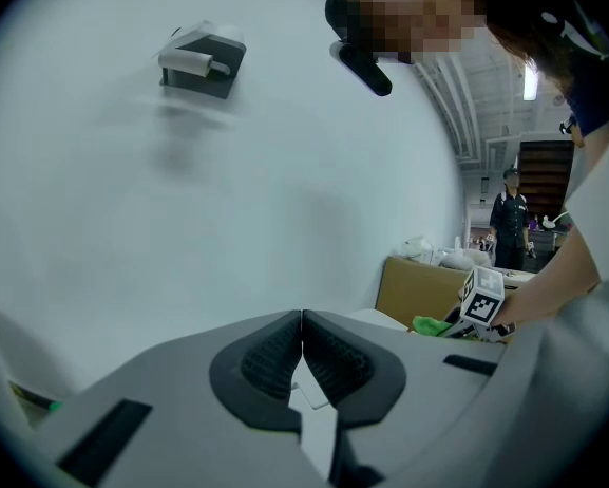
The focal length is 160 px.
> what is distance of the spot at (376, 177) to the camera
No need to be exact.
~59 centimetres
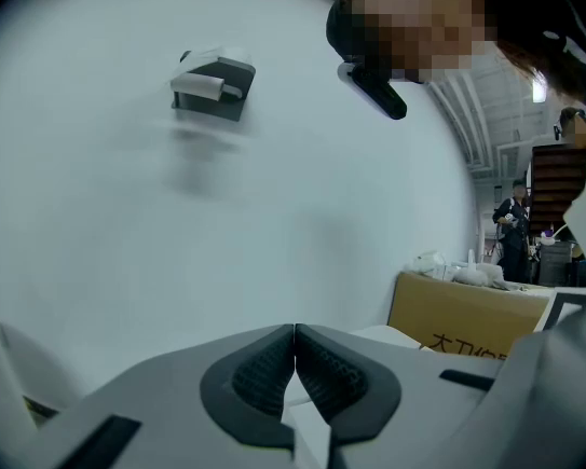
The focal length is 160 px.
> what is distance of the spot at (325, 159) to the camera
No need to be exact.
~49 centimetres
